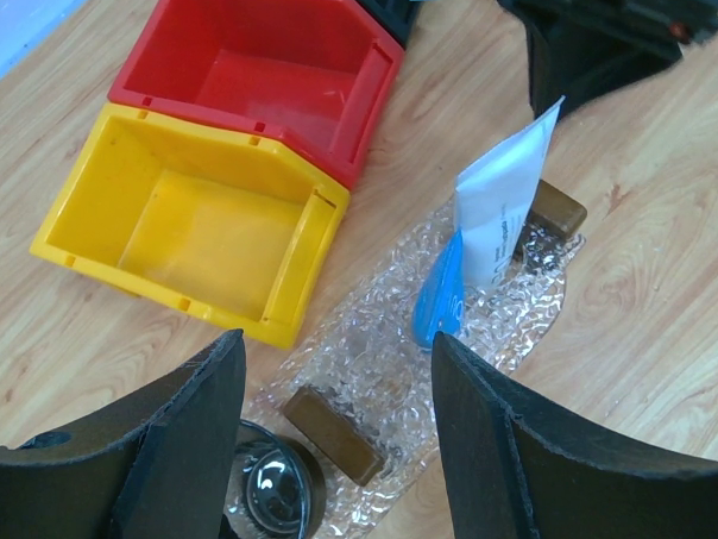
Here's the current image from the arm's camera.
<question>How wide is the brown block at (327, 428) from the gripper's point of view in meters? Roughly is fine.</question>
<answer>0.02 meters</answer>
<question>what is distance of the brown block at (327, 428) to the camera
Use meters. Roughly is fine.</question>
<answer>0.27 meters</answer>
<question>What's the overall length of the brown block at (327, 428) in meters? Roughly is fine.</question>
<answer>0.06 meters</answer>
